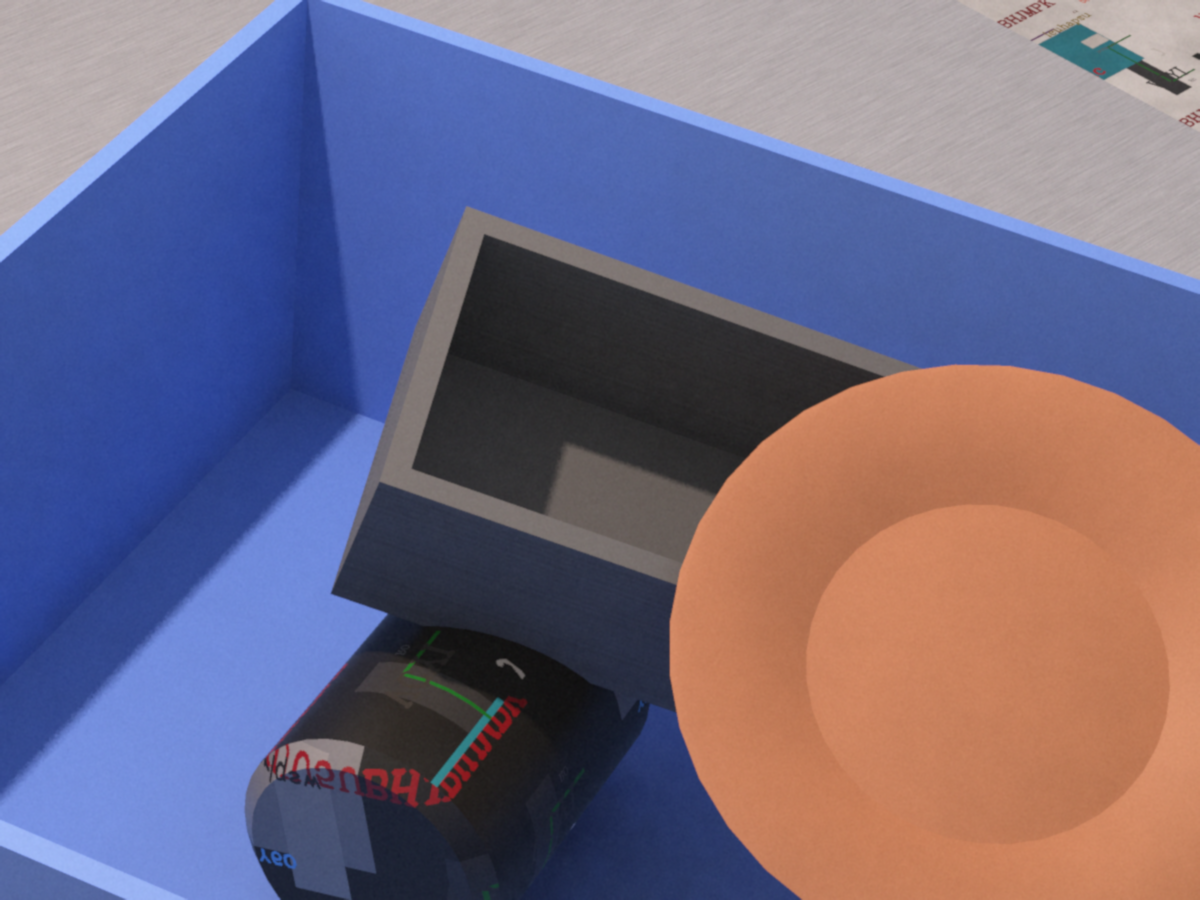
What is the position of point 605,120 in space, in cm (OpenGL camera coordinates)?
(0.2, 10.9, -115.9)

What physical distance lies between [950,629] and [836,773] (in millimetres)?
57

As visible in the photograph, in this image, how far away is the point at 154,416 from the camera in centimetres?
118.7

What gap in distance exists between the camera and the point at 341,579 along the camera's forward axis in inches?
41.44

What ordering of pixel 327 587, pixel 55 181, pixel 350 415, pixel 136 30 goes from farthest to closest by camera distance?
pixel 136 30 → pixel 55 181 → pixel 350 415 → pixel 327 587

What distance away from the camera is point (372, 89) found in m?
1.195

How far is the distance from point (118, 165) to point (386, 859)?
9.38 inches

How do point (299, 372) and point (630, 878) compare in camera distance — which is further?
point (299, 372)

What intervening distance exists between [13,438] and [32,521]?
0.042m

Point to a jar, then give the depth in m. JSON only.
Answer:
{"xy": [434, 770], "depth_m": 1.015}

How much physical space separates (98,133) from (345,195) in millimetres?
224

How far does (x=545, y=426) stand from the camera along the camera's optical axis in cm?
110.9

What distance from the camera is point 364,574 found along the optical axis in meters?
1.047

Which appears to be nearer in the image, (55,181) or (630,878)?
(630,878)

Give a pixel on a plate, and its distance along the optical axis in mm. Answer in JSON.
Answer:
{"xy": [953, 644], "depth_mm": 1012}

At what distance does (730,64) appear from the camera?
1.500 meters

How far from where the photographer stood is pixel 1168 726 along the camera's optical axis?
100.2cm

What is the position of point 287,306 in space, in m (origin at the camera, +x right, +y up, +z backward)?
(-0.112, 0.052, -1.260)

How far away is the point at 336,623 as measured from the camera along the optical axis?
3.896ft
